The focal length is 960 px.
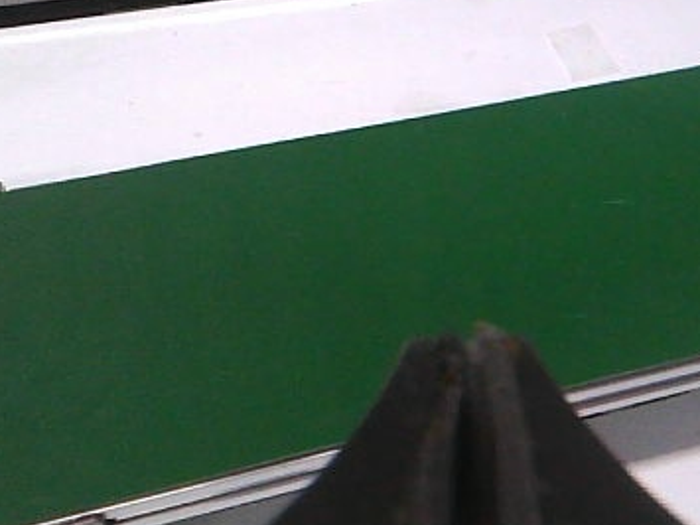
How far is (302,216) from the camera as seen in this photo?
400 millimetres

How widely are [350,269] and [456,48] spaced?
0.23 meters

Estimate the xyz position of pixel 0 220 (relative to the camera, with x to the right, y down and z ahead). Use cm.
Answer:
(-13.8, -1.8, 40.9)

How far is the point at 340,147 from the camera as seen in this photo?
42.3cm

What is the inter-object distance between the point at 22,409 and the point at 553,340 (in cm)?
18.7

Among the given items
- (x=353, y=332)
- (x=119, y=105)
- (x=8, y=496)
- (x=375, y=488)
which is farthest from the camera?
(x=119, y=105)

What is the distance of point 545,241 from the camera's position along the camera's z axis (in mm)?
384

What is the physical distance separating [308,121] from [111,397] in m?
0.22

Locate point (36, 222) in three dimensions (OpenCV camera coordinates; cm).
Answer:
(-12.5, -1.7, 40.8)

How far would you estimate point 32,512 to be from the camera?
33.1 centimetres

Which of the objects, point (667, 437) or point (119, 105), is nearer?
point (667, 437)

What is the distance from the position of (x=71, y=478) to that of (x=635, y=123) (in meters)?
0.27

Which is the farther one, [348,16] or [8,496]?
[348,16]

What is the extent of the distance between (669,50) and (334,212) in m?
0.27

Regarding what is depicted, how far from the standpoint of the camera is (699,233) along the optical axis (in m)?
0.38

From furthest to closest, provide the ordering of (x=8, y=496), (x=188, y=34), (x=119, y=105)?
(x=188, y=34)
(x=119, y=105)
(x=8, y=496)

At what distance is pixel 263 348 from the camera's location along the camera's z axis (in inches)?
14.28

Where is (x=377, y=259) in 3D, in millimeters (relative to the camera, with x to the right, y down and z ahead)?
(11, -1, 384)

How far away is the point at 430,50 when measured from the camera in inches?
22.19

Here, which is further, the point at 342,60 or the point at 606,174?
the point at 342,60

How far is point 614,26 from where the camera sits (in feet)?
1.87

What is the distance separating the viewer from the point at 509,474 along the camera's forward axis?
8.7 cm

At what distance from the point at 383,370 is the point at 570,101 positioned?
0.16 metres
